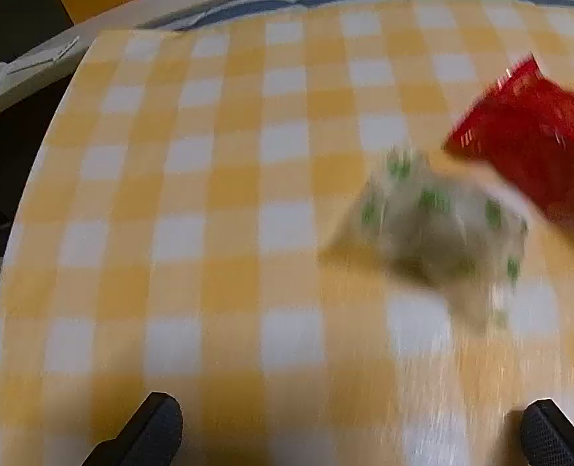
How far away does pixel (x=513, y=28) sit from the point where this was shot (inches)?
about 6.4 in
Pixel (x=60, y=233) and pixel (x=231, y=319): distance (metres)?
about 0.078 m
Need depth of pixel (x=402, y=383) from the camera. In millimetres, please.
about 105 mm
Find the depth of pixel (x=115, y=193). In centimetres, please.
about 15.1 cm
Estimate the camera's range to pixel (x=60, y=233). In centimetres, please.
about 14.5 cm
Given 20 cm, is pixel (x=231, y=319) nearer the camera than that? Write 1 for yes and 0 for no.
1
